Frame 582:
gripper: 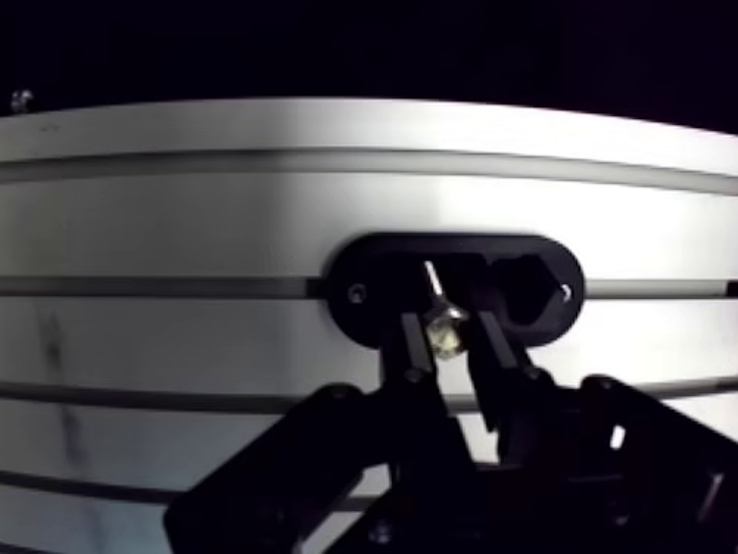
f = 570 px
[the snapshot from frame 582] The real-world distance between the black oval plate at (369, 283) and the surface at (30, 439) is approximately 177 millimetres.
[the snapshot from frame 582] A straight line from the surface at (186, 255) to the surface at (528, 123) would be 146 millimetres long.
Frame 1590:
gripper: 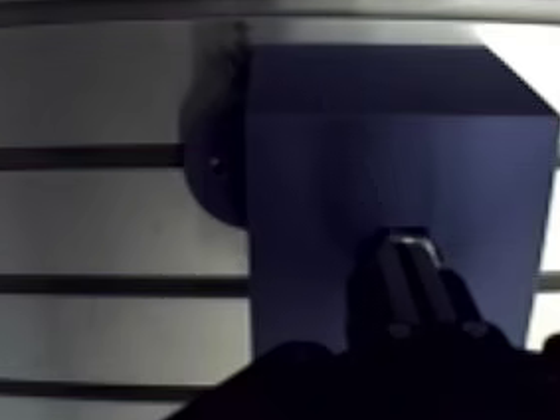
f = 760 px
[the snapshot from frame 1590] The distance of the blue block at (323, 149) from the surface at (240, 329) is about 123 millimetres.
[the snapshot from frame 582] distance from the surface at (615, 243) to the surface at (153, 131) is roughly 195 millimetres
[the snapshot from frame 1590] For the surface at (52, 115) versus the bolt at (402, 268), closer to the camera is the bolt at (402, 268).
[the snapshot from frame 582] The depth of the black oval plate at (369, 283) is 212 millimetres.
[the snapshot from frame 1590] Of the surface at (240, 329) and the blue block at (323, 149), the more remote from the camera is the surface at (240, 329).
